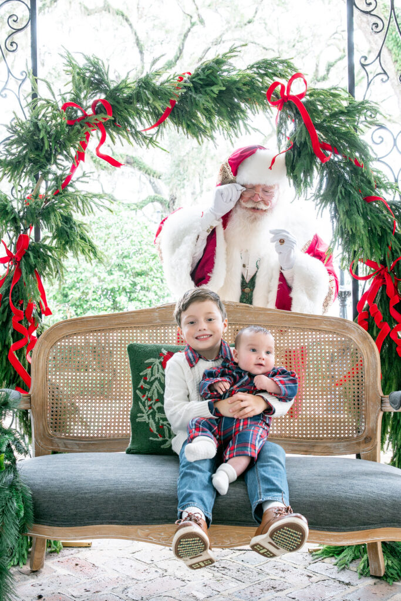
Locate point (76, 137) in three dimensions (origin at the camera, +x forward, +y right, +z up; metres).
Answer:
(2.28, -0.55, 0.72)

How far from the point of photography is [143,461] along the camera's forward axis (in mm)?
1814

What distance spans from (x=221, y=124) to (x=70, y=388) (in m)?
1.35

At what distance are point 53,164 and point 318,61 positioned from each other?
20.0 ft

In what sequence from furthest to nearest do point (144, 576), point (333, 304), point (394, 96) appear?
point (394, 96) → point (333, 304) → point (144, 576)

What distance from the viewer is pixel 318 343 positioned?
2215 millimetres

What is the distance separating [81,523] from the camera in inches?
60.8

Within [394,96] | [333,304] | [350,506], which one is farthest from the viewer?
[394,96]

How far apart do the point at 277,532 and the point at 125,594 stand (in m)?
0.85

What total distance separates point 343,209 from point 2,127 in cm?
150

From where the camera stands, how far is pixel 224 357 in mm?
1943

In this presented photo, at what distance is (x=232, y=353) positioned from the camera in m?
1.96

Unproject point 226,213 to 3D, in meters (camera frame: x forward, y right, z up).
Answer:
(2.42, 0.12, 0.40)

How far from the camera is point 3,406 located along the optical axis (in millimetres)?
1715

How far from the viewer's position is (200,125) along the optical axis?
2.36 meters

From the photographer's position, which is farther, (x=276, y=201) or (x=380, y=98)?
(x=380, y=98)

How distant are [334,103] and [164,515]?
1.73 m

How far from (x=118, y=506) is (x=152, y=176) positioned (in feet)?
21.8

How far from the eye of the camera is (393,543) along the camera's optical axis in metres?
2.14

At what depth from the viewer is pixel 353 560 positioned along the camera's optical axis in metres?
2.22

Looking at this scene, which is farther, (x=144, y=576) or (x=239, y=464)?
(x=144, y=576)

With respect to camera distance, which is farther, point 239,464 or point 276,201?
point 276,201

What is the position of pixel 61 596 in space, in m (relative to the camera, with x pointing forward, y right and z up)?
(1.89, -0.51, -1.08)
